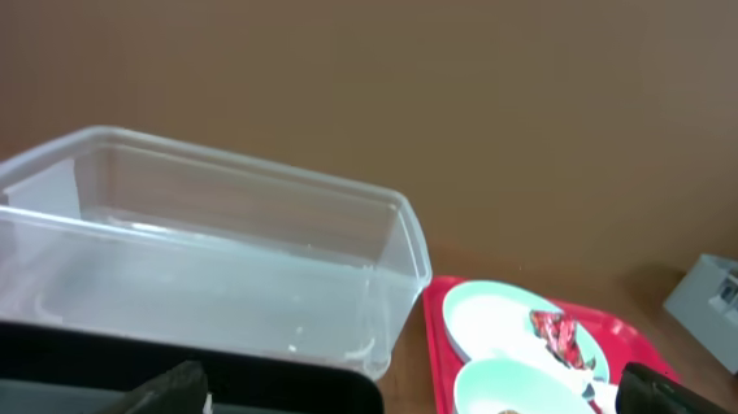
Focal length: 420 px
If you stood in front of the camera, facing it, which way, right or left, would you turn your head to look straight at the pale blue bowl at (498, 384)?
left
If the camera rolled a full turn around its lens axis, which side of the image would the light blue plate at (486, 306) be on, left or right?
right
